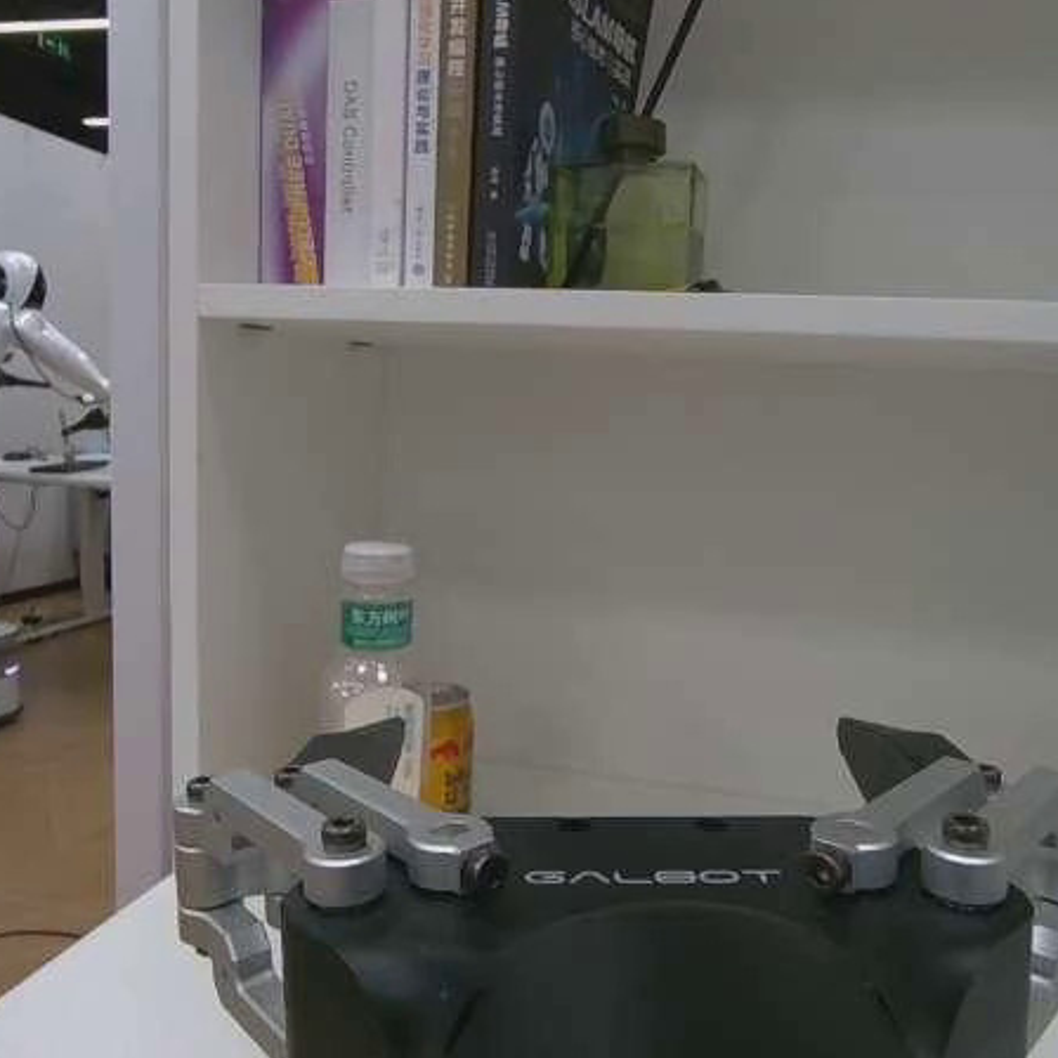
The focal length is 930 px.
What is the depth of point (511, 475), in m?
0.726
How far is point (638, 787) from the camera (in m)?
0.719
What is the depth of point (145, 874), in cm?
85.6
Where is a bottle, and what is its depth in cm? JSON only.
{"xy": [631, 209], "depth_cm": 55.7}
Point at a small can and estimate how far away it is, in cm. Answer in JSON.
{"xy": [447, 768], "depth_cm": 60.5}
